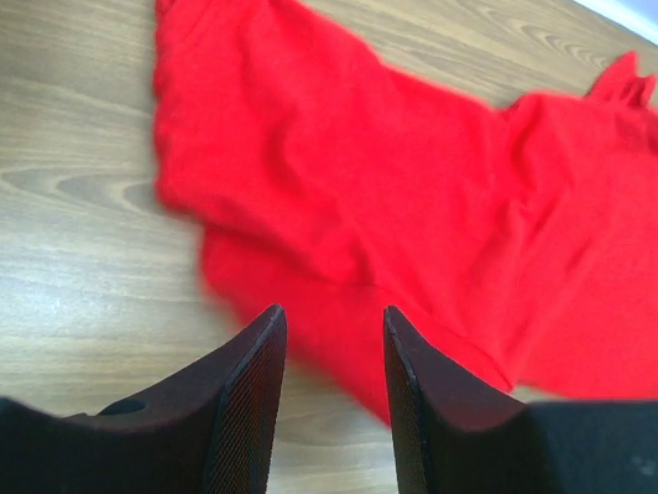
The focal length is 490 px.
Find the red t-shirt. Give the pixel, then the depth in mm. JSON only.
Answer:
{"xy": [423, 199], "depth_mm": 396}

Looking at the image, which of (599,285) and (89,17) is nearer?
(89,17)

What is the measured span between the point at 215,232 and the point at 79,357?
4.28 inches

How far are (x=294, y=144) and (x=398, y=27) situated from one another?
166 millimetres

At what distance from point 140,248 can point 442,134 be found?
258 millimetres

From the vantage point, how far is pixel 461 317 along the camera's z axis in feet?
1.292

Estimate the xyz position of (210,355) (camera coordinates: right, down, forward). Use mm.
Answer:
(-24, 23, 101)

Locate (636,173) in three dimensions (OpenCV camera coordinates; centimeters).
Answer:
(35.2, -8.4, 53.5)

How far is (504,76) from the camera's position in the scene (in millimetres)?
471

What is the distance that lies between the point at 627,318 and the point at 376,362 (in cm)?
31.9

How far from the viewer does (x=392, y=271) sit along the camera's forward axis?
37.0cm

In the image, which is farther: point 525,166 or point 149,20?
point 525,166

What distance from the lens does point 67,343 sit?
281 millimetres

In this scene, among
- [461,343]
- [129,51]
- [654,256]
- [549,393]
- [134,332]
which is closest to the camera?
[134,332]

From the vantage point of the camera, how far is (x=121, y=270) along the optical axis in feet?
0.983

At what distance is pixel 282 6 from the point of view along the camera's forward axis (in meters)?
0.362

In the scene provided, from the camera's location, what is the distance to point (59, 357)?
27.9 cm

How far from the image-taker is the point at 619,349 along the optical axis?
473 millimetres
